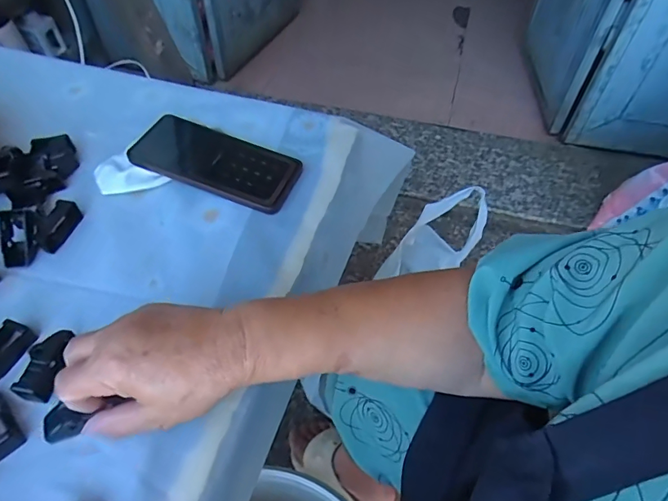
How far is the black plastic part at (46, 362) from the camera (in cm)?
31.3
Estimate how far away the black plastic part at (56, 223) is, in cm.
39.8
